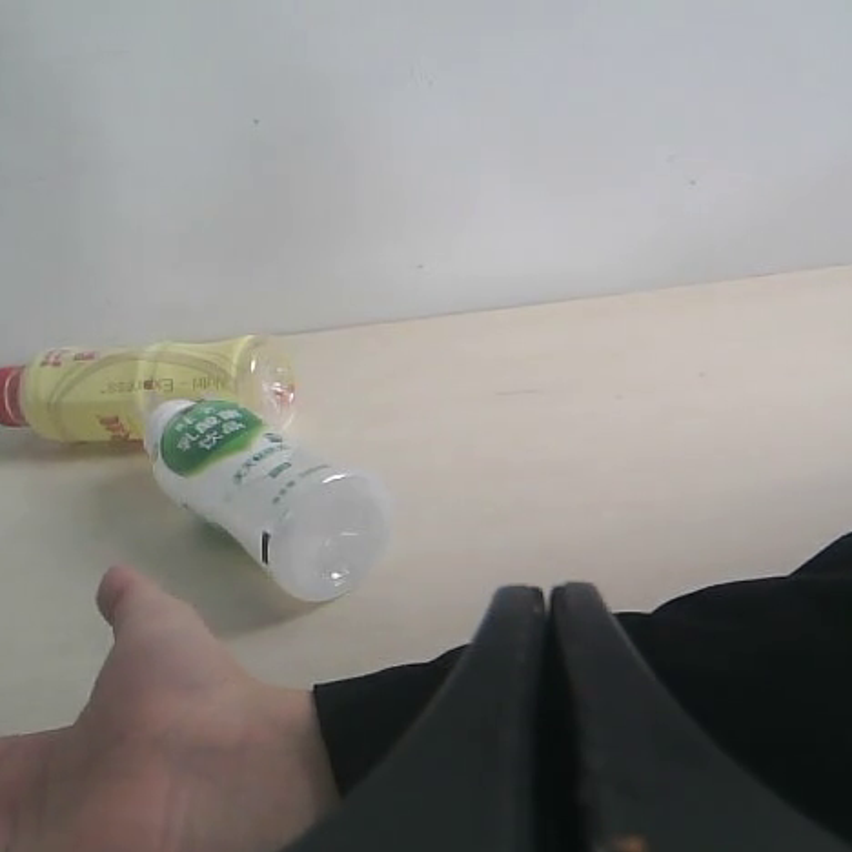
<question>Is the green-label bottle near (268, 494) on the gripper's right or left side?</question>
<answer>Left</answer>
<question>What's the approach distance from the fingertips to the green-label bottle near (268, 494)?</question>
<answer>25.3 cm</answer>
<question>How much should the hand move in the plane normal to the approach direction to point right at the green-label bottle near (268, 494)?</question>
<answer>11.5 cm to the left / 10.0 cm down</answer>
